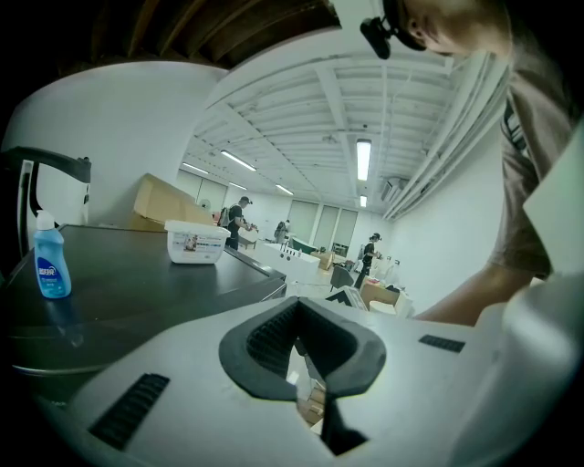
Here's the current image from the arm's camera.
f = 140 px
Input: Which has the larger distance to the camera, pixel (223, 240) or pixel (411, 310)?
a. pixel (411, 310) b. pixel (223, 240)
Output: a
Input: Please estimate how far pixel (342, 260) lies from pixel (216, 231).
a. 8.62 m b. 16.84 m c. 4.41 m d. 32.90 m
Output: c
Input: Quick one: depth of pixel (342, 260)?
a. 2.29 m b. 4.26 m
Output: b
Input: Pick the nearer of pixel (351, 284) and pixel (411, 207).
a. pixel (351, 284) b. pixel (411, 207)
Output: a
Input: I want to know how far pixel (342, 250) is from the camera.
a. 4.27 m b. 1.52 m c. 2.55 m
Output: a
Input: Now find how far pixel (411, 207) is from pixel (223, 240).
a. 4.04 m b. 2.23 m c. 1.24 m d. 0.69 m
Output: a
